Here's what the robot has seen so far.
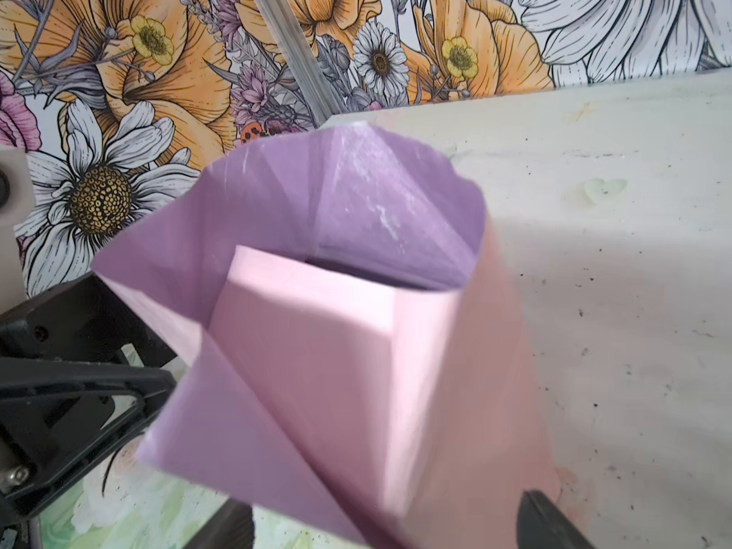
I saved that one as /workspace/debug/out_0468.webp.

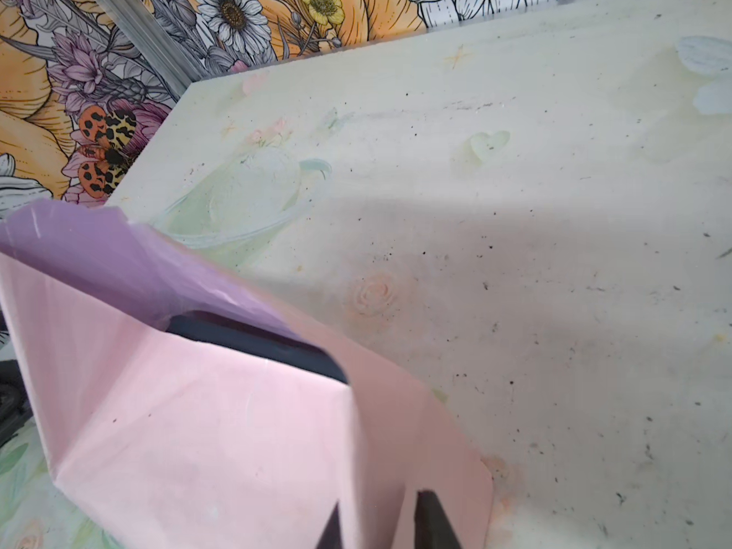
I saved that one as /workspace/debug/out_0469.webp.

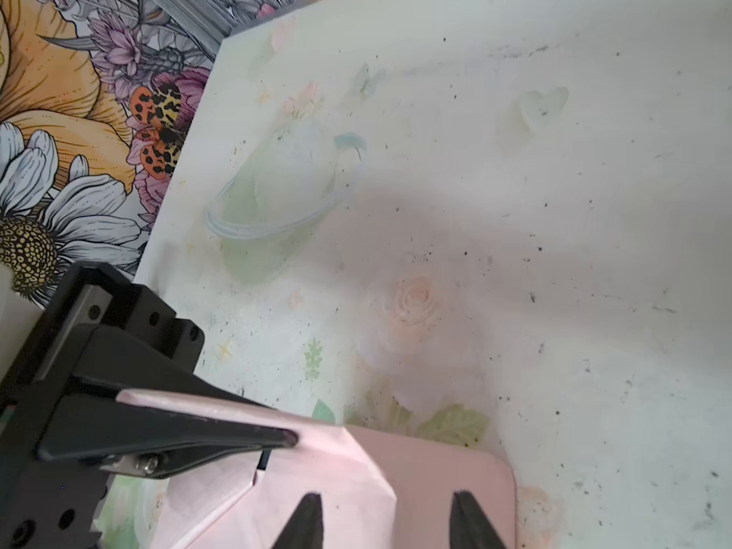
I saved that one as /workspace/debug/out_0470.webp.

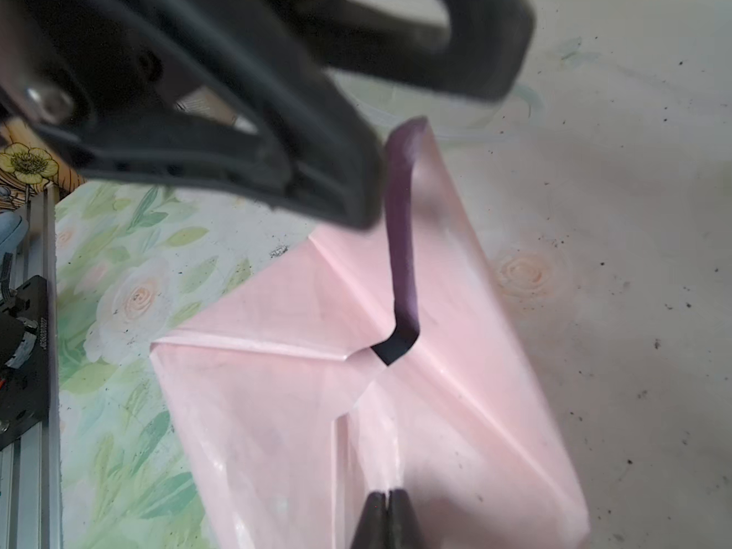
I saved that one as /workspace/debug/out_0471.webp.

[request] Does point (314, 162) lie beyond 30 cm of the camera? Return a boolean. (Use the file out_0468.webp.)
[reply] false
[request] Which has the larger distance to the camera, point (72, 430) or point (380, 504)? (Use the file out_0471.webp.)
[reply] I think point (72, 430).
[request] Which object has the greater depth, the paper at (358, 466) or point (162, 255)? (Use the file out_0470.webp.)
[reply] I think point (162, 255).
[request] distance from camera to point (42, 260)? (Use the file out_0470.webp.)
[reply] About 59.7 cm from the camera.
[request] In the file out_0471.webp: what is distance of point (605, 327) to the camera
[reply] 22.0 cm.
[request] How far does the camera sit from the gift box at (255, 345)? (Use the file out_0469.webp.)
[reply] It's roughly 13.9 cm from the lens.
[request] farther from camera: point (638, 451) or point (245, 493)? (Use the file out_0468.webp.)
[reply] Point (638, 451).
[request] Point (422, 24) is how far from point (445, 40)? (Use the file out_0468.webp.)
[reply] My estimate is 4.4 cm.
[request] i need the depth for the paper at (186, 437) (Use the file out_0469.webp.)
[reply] Around 13.2 cm.
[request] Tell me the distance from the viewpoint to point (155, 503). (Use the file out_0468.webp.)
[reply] Around 32.5 cm.
